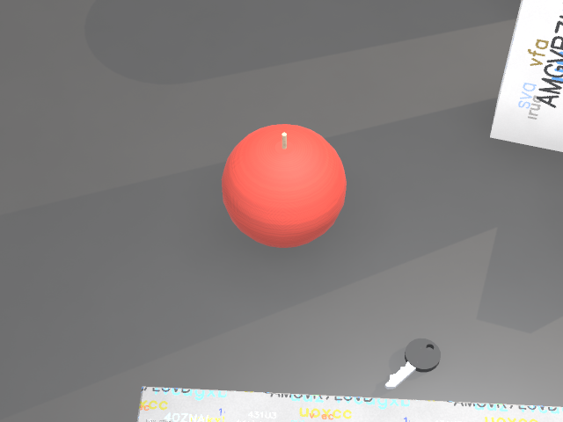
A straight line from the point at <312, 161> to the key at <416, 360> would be 5 inches long.
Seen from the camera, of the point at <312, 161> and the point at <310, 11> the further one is the point at <310, 11>.
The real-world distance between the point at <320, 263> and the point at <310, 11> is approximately 8 inches.
